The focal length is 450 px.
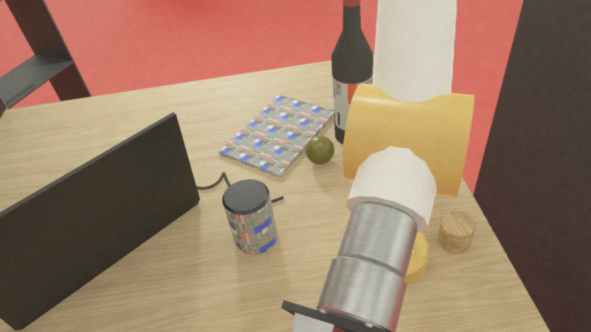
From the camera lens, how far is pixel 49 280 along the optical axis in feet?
2.213

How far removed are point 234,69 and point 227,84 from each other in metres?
1.443

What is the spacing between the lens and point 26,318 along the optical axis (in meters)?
0.681

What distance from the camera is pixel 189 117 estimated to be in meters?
1.044

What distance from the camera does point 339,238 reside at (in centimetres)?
75.7

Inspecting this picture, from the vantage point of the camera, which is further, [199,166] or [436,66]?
[199,166]

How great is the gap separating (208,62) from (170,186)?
1977 mm

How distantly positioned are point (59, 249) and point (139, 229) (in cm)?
13.3

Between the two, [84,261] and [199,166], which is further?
[199,166]

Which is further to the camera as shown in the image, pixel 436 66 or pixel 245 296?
pixel 245 296

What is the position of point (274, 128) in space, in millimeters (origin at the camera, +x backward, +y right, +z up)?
(-969, -45, 80)

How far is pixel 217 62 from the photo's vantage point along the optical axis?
2.592 metres

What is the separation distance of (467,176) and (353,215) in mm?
1570

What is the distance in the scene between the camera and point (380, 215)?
32.1 centimetres

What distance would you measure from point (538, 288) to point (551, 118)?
1.651 feet

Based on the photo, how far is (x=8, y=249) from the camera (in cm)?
59.3

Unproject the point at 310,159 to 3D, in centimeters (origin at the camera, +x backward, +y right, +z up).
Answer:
(-86.8, 2.8, 1.2)

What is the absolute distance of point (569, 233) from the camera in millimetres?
1092

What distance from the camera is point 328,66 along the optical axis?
1.144m

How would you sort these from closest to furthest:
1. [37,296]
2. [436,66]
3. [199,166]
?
[436,66], [37,296], [199,166]

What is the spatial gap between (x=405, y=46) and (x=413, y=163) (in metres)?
0.091

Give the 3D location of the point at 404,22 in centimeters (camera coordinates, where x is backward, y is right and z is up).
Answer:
(-34.9, 8.4, 11.1)

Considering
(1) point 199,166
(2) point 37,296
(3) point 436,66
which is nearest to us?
(3) point 436,66
